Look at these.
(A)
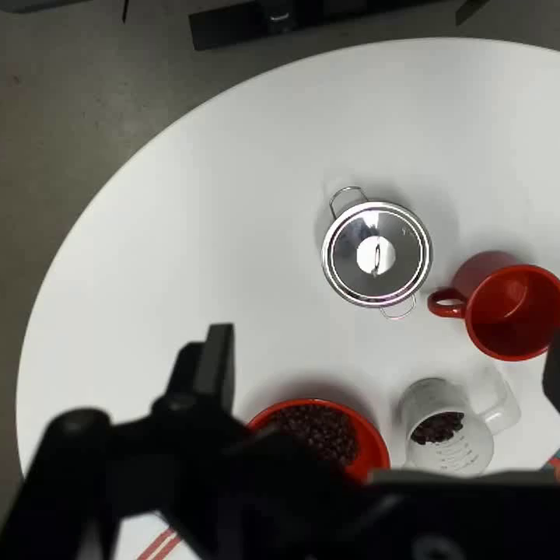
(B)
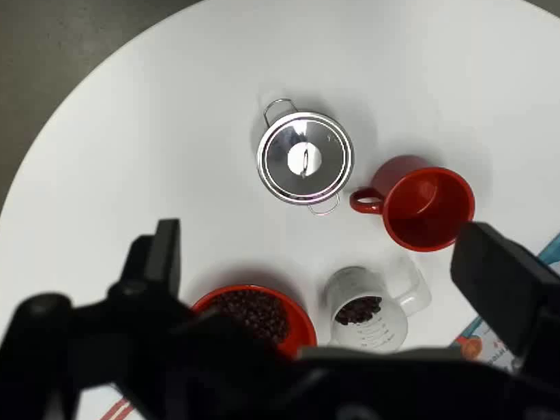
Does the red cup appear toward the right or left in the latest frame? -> right
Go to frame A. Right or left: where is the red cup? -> right
